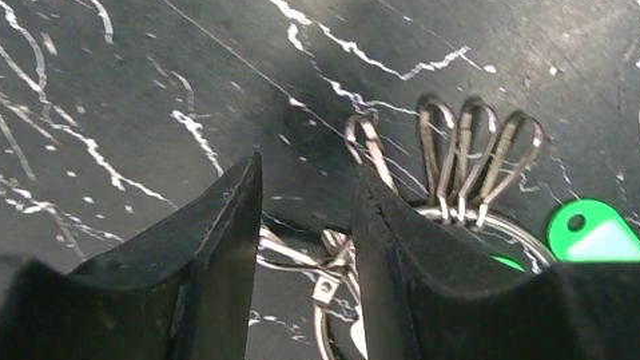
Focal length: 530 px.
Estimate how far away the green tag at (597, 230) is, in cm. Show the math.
Real size ≈ 2.4 cm
Edge pixels: (548, 230), (631, 230)
Size in pixels = 631 - 548 = 83 px
Distance from the camera = focal length * real size / size in pixels = 530 * 2.4 / 83 = 15.3 cm
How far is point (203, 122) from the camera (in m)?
0.169
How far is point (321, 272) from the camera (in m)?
0.175
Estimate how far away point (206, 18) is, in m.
0.161
